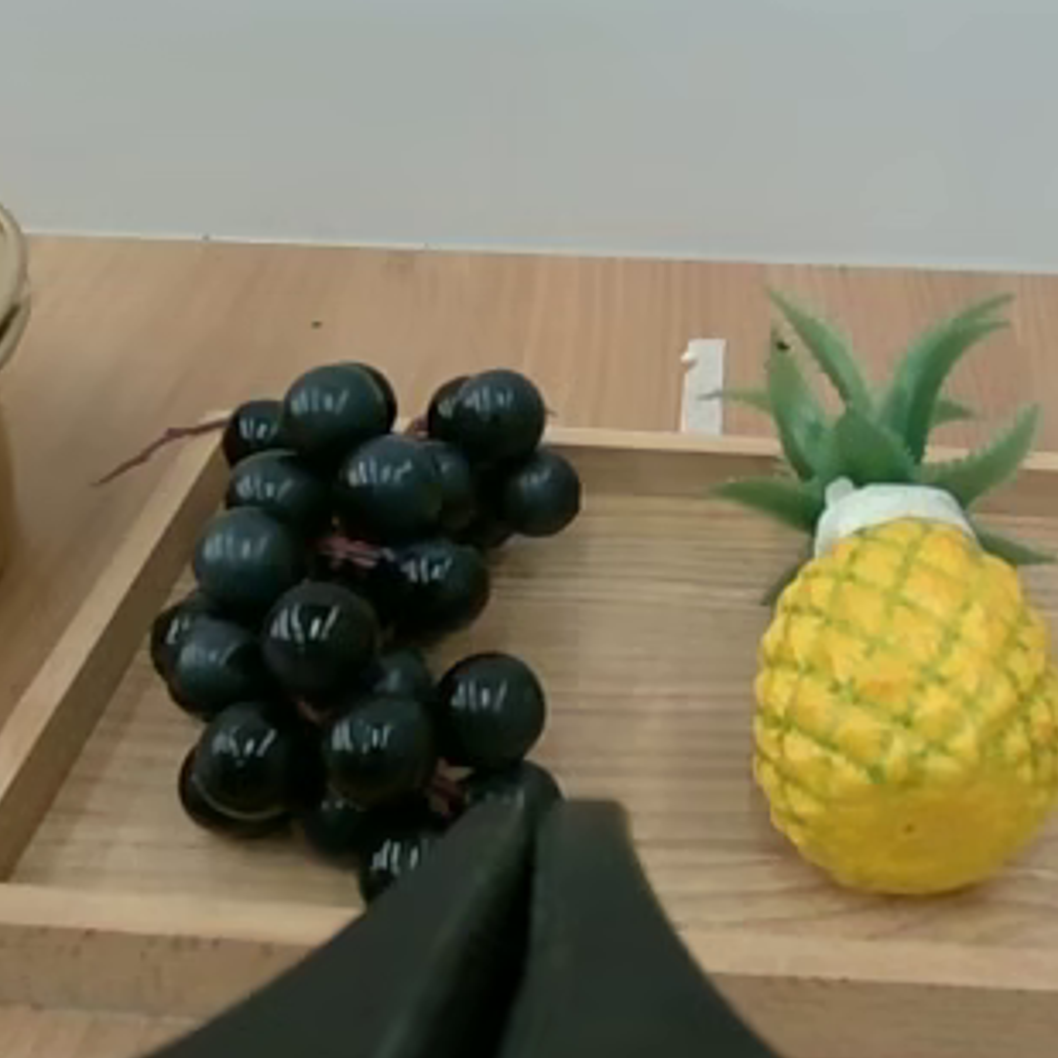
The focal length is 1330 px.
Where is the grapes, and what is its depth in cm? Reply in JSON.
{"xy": [364, 604], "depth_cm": 24.5}
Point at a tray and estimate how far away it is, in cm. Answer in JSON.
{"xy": [655, 689], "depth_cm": 29.7}
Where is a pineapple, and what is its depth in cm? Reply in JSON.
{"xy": [912, 707], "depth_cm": 22.0}
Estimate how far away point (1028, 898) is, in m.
0.25
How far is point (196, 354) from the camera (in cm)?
42.6
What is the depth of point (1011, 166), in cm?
46.1
